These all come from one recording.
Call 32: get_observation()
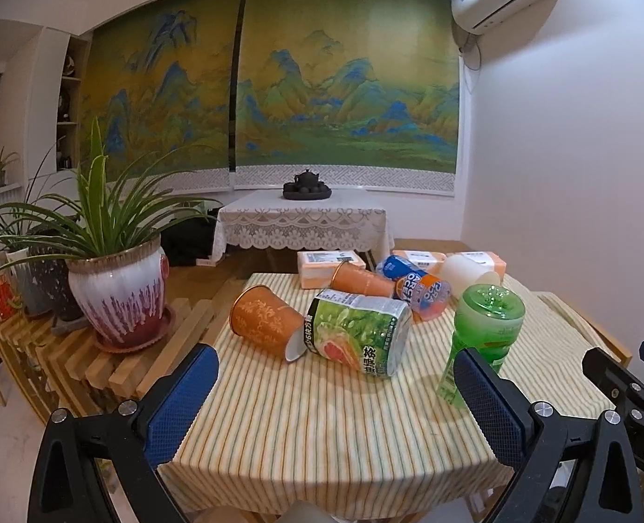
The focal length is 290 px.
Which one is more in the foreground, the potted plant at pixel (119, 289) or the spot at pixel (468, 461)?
It's the spot at pixel (468, 461).

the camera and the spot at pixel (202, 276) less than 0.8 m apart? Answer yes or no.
No.

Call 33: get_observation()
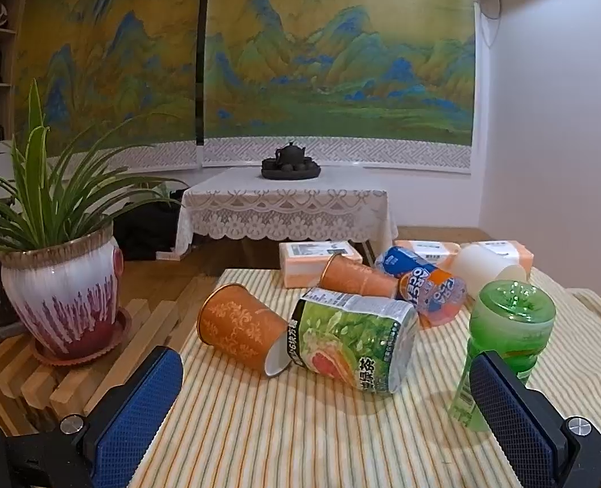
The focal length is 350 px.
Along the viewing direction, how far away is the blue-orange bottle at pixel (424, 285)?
It's 0.39 m away.

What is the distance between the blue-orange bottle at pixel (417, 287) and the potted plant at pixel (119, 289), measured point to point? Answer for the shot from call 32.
Approximately 0.40 m.

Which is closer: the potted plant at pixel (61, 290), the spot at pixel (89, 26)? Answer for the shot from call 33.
The potted plant at pixel (61, 290), I think.

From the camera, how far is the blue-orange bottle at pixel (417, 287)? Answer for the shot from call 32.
Looks like 0.39 m.

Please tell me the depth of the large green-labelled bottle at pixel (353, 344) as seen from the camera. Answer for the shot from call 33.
It's 0.27 m away.

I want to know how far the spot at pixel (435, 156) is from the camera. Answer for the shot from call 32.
The depth is 1.70 m.

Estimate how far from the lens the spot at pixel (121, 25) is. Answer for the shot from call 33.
I'd say 1.56 m.

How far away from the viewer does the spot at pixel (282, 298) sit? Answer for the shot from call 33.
That's 0.48 m.

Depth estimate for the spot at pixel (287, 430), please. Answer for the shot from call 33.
Close to 0.25 m.

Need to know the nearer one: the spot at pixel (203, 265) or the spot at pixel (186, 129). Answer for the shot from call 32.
That would be the spot at pixel (203, 265).

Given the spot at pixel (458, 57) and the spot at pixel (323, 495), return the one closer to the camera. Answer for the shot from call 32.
The spot at pixel (323, 495) is nearer the lens.

